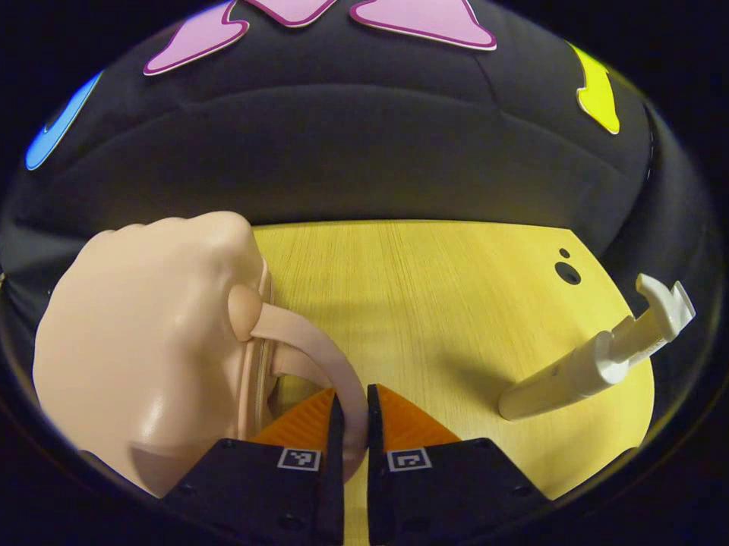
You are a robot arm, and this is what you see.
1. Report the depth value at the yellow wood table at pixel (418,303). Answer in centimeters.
28.6 cm
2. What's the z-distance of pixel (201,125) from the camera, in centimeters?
17.8 cm
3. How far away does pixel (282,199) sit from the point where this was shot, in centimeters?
33.0 cm
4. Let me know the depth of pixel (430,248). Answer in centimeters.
35.9 cm
